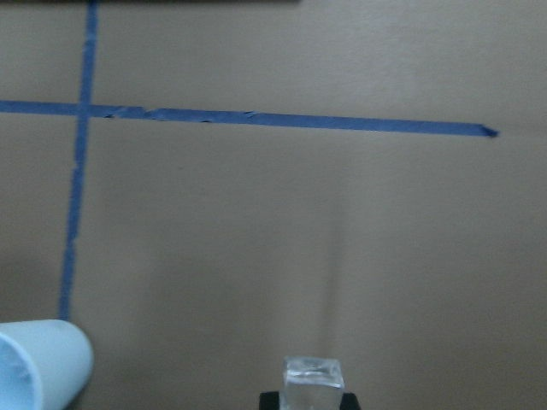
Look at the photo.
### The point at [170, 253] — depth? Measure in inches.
Approx. 11.8 in

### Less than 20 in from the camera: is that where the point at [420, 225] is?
Yes

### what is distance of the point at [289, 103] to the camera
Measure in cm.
Approx. 30.9 cm

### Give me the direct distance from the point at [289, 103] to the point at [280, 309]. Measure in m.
Approx. 0.158 m

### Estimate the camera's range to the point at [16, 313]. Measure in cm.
Approx. 29.9 cm

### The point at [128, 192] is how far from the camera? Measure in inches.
Approx. 12.0 in

